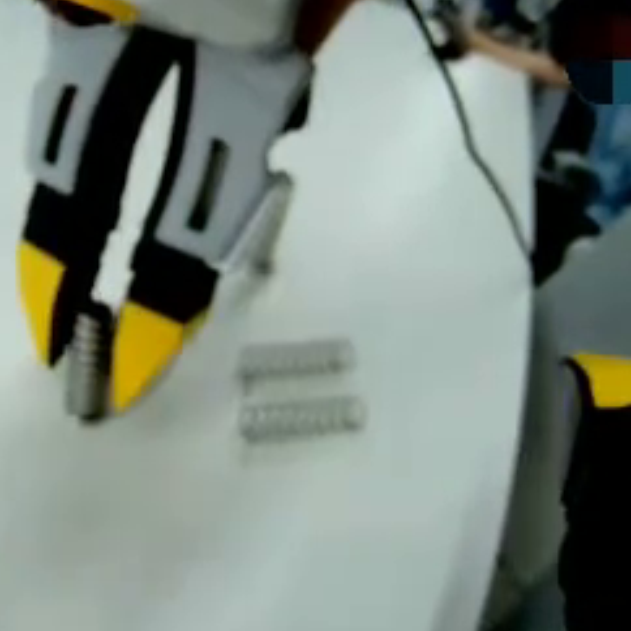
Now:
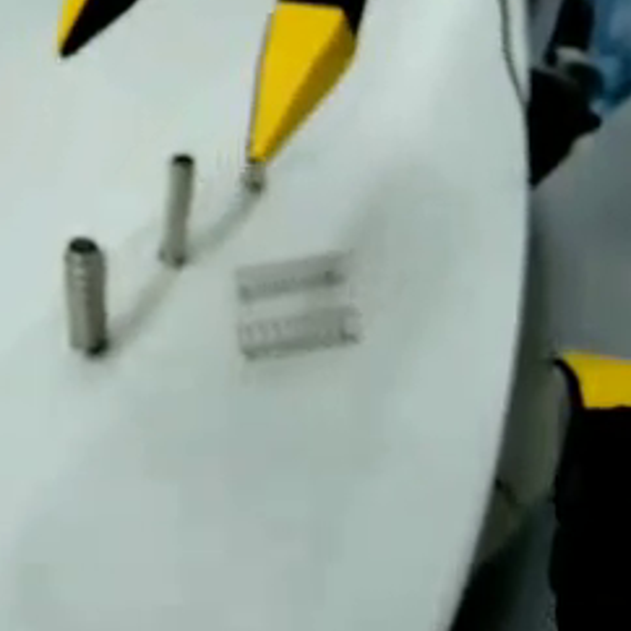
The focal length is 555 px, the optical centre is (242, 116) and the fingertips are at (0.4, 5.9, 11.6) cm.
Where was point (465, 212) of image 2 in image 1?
[470, 307]
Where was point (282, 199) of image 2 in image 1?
[290, 282]
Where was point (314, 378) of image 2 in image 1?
[316, 462]
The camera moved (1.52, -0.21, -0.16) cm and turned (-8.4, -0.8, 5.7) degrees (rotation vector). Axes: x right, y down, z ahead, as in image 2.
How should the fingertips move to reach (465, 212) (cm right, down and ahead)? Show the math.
Match in image 1: (470, 307)
Lens distortion: too large to triangulate
Depth by eye ≈ 33.0 cm
Right of the camera ≈ 14.2 cm
Down from the camera ≈ 6.1 cm
Offset = (right, down, depth) - fingertips = (14.2, 6.1, 33.0) - (0.4, 5.9, 11.6) = (13.8, 0.2, 21.4) cm
Between the fingers? no
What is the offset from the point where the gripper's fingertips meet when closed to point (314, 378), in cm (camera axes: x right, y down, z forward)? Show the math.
Match in image 1: (316, 462)
Lens distortion: too large to triangulate
Depth by eye ≈ 21.1 cm
Right of the camera ≈ 3.0 cm
Down from the camera ≈ 10.9 cm
Offset = (right, down, depth) - fingertips = (3.0, 10.9, 21.1) - (0.4, 5.9, 11.6) = (2.6, 5.0, 9.5) cm
Between the fingers? no
